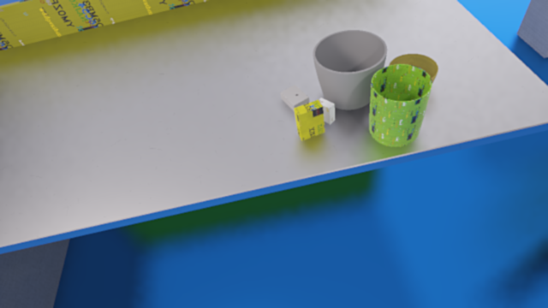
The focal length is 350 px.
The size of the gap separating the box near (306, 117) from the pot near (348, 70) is 5.3 centimeters.
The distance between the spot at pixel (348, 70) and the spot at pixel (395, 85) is 17.8 centimeters.
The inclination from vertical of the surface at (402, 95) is 1°.
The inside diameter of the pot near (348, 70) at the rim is 15.4 centimeters.
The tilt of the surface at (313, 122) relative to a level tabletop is 90°.
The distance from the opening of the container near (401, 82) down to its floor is 13.2 centimeters.
